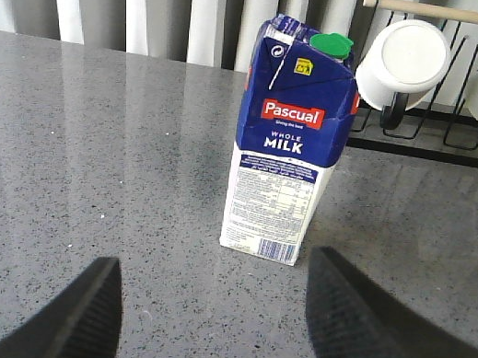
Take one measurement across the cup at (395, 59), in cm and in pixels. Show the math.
Physical size: about 8.4 cm
Opposite edges: (374, 40), (428, 89)
Size in pixels = sqrt((428 - 374)^2 + (89 - 40)^2) = 73 px
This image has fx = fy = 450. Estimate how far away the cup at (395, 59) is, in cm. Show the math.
Distance from the camera = focal length * physical size / size in pixels = 450 * 8.4 / 73 = 51.8 cm
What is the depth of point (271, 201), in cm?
37.9
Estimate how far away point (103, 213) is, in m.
0.442
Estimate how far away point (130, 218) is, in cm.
44.0
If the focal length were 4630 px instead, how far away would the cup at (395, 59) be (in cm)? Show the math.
Distance from the camera = focal length * physical size / size in pixels = 4630 * 8.4 / 73 = 532.8 cm
